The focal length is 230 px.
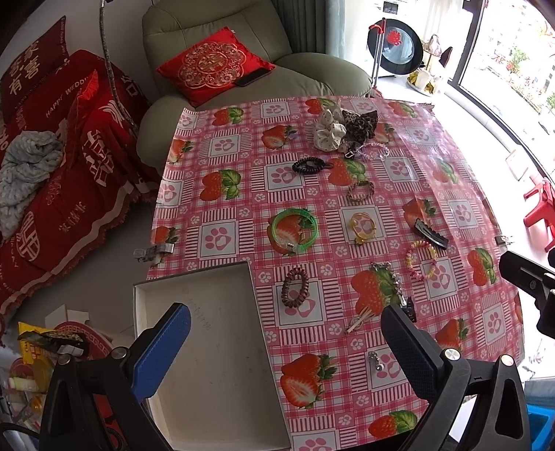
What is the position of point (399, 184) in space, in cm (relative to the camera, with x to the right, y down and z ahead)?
(25.0, -8.9, 41.5)

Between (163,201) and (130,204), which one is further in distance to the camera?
(130,204)

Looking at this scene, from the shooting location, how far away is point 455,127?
1.362m

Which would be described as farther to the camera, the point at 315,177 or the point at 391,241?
the point at 315,177

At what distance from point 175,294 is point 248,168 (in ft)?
0.932

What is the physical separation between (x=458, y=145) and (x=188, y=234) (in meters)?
0.724

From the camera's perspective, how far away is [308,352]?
0.951 feet

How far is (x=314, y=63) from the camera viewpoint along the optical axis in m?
0.837

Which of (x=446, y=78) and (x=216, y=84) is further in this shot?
(x=446, y=78)

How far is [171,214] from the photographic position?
430 mm

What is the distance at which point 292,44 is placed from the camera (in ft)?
3.395

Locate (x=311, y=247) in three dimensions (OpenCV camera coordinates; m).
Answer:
(0.056, 0.036, 0.367)

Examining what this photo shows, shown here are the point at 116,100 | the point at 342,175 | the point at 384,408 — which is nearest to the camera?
the point at 384,408

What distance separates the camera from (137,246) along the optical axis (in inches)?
39.88

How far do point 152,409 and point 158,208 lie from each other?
381mm

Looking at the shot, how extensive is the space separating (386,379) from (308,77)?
103.4cm

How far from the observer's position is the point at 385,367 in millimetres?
264

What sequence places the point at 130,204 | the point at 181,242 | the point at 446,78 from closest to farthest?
the point at 181,242 < the point at 130,204 < the point at 446,78

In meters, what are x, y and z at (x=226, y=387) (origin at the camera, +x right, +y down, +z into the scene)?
(-0.078, 0.236, 0.266)

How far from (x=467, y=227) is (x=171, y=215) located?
0.621 m

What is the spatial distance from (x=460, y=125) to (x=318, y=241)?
206.9 cm

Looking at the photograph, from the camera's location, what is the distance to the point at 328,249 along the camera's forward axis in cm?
36.3

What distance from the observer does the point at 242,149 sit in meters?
0.493
